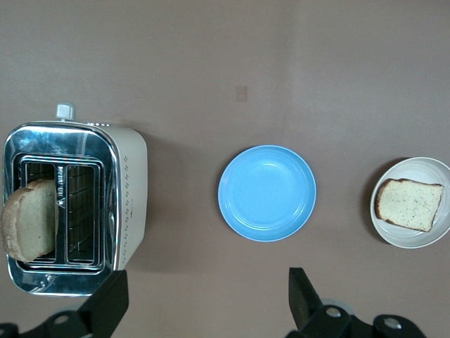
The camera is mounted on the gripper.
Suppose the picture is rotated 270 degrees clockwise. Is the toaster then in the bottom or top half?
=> Bottom
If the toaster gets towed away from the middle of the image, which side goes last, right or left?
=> Right
